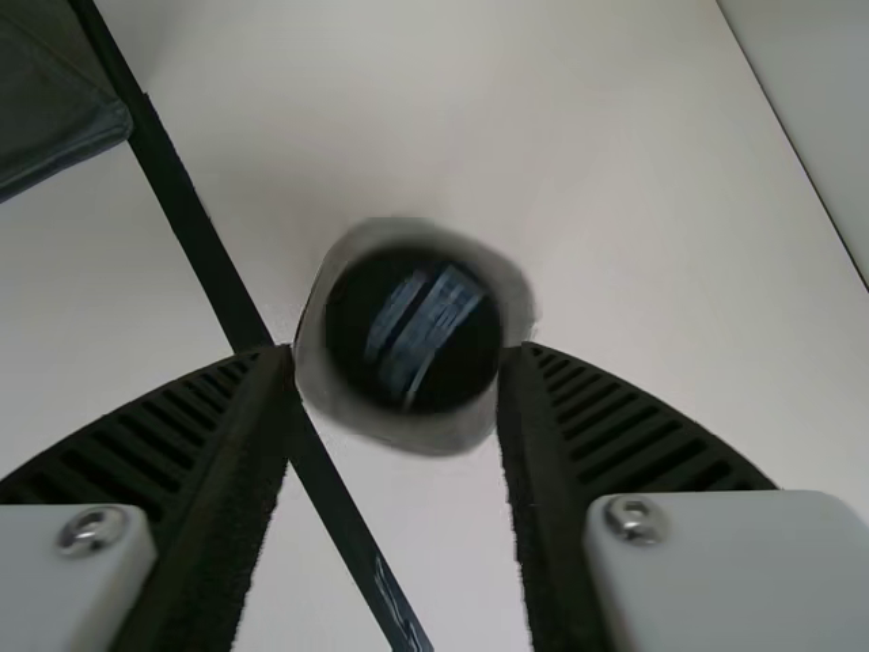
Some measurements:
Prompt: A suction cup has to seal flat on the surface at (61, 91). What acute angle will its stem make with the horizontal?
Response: 3°.

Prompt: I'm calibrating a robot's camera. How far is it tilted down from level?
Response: 85°.

